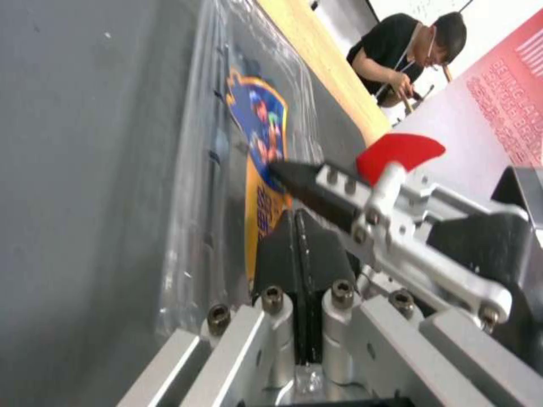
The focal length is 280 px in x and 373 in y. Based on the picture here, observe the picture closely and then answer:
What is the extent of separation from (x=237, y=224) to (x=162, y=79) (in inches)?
3.08

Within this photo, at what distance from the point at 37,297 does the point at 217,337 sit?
0.056m

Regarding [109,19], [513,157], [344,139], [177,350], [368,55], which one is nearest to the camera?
[177,350]

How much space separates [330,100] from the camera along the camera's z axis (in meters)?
0.408

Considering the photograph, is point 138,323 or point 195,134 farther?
point 195,134

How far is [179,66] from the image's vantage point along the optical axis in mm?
176

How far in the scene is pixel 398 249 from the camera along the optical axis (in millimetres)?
111

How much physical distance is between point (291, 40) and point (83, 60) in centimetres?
30.8

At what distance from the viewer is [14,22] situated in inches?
4.35

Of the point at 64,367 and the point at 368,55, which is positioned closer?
the point at 64,367

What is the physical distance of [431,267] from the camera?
0.102 meters

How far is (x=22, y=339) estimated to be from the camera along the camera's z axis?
0.078 metres

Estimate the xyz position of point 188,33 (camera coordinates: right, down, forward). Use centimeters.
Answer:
(-5.9, -9.3, 19.6)

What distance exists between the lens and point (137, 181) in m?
0.124

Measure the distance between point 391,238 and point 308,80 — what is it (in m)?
0.289

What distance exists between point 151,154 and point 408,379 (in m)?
0.126

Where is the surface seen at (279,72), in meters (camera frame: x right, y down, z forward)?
(0.010, -0.103, 0.282)

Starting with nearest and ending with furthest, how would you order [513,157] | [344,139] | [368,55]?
1. [513,157]
2. [344,139]
3. [368,55]

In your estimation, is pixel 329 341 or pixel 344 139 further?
pixel 344 139

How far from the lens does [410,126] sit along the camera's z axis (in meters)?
0.328

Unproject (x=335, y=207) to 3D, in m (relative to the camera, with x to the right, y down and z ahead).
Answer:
(0.033, 0.001, 0.139)

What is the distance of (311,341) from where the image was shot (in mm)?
105

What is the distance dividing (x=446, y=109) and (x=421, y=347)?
0.986ft
